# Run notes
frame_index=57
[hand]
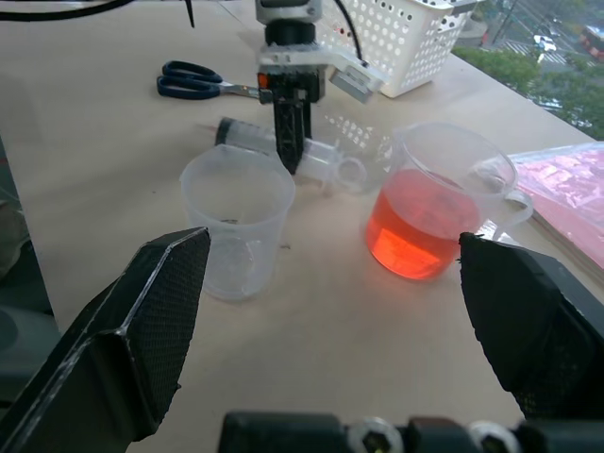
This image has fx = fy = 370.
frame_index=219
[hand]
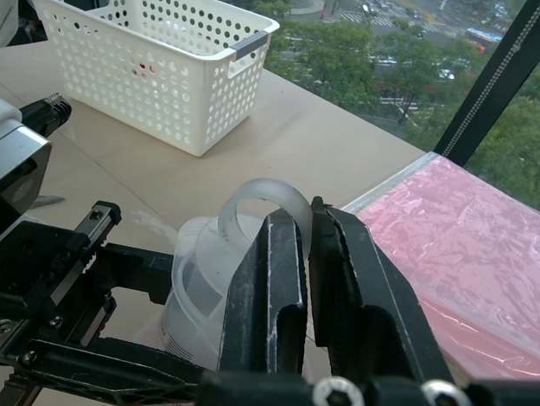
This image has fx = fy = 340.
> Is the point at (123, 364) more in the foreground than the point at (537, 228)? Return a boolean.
True
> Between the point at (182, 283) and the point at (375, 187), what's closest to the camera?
point at (182, 283)
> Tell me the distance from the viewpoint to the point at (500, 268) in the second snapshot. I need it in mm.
328
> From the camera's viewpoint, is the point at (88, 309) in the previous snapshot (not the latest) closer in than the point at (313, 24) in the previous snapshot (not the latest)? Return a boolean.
True
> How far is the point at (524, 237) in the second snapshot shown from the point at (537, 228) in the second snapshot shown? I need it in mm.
29
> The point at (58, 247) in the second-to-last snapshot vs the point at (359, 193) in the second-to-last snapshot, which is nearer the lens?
point at (58, 247) in the second-to-last snapshot
